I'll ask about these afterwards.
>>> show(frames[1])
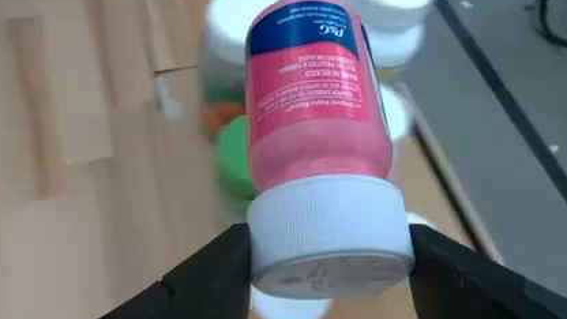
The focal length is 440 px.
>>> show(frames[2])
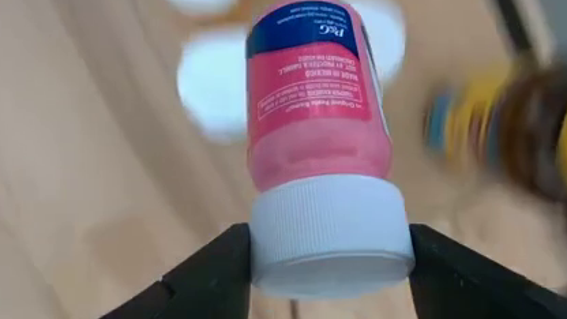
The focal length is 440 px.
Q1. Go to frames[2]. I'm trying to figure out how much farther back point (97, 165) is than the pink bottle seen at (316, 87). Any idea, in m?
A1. 0.226 metres

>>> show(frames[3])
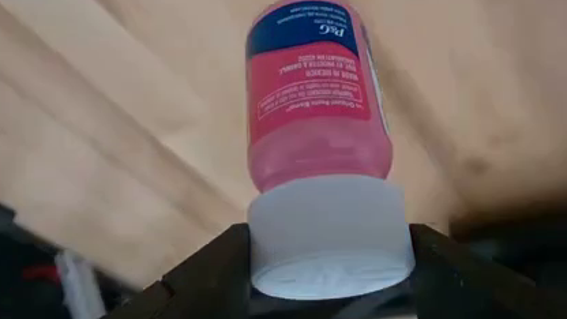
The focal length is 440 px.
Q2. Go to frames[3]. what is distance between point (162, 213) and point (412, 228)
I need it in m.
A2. 0.243 metres

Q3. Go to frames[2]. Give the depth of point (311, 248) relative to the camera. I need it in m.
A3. 0.086 metres

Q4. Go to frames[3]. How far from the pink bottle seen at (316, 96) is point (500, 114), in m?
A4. 0.139 metres

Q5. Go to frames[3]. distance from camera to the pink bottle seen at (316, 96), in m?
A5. 0.102 metres

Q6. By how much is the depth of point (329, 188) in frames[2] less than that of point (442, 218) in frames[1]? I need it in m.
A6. 0.249 metres

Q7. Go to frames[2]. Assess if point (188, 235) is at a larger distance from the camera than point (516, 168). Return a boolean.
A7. True

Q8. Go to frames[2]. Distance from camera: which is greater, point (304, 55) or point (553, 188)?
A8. Point (553, 188)

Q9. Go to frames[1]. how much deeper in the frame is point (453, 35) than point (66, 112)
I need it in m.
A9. 1.296 metres

